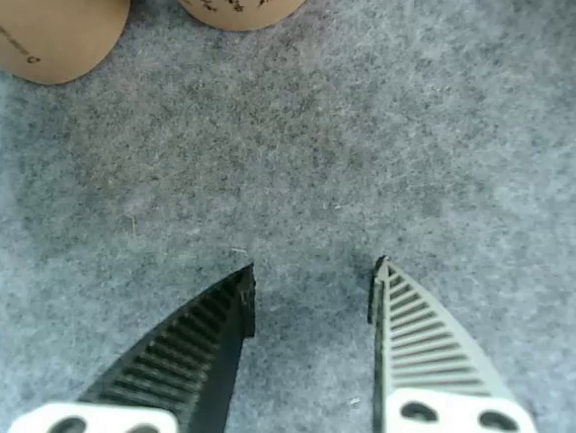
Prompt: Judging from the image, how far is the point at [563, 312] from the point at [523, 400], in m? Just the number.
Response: 0.026

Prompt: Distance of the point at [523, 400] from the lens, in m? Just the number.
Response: 0.124

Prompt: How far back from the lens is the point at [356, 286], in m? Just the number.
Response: 0.130

